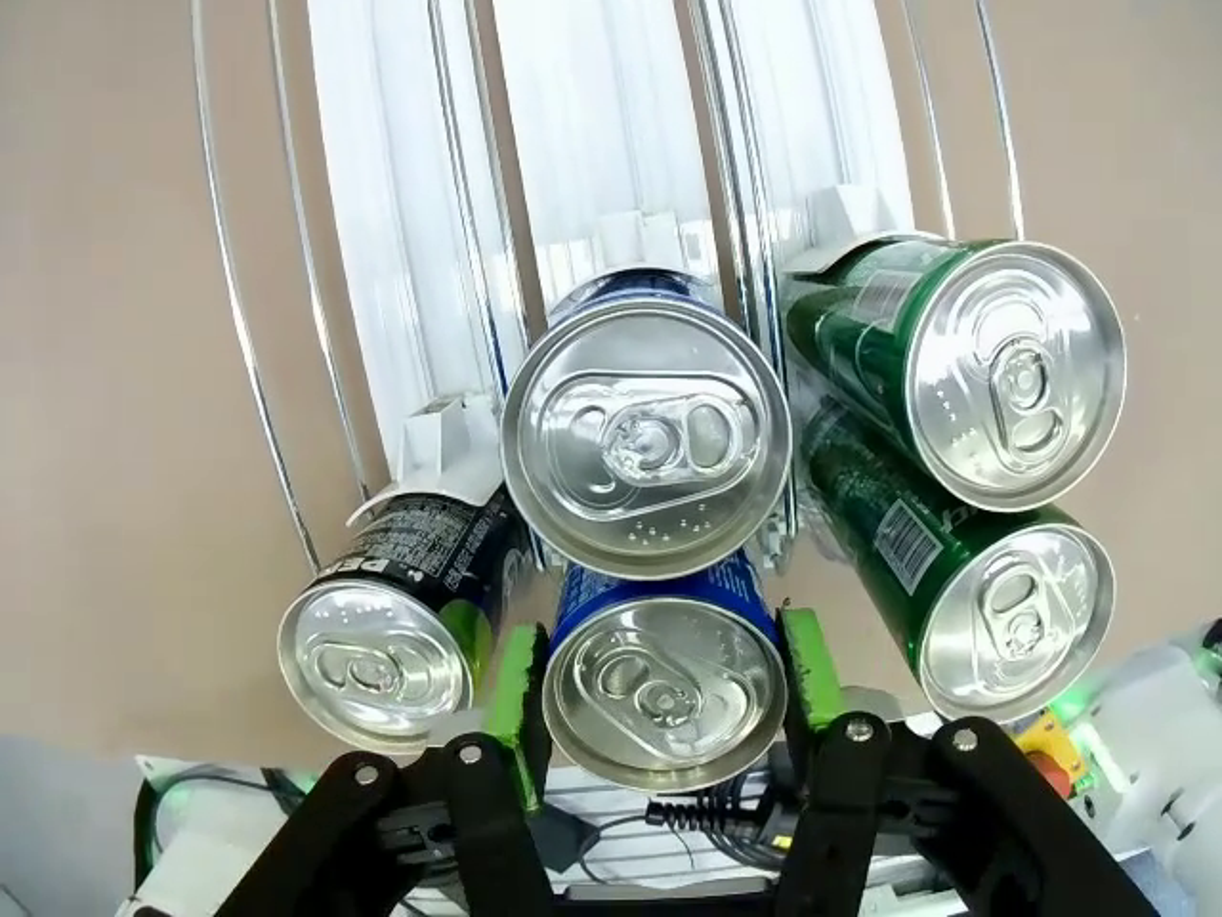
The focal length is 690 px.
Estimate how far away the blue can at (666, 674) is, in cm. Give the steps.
Actual size ~ 4.8 cm
Edge pixels: (544, 686), (781, 664)
Size in pixels = sqrt((781 - 544)**2 + (686 - 664)**2) = 238 px
Distance = focal length * actual size / size in pixels = 690 * 4.8 / 238 = 13.9 cm
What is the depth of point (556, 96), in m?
0.221
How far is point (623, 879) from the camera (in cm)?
53.9
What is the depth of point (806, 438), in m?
0.243
